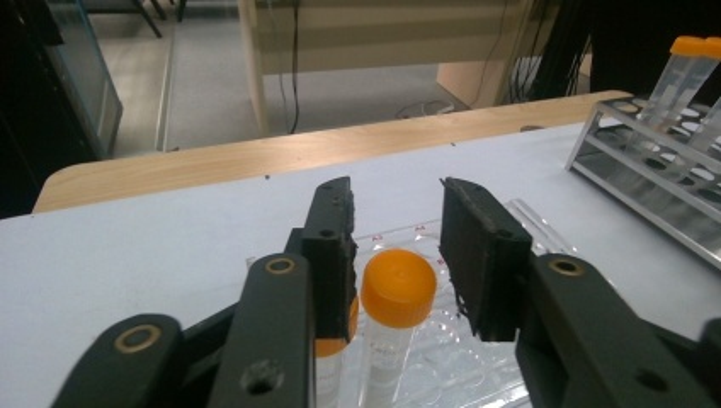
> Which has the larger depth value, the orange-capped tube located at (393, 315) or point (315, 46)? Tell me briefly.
Point (315, 46), by depth.
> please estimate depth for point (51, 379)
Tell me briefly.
0.191 m.
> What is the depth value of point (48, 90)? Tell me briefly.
About 1.020 m.
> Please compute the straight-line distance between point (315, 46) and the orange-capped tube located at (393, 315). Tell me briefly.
Looks like 1.491 m.
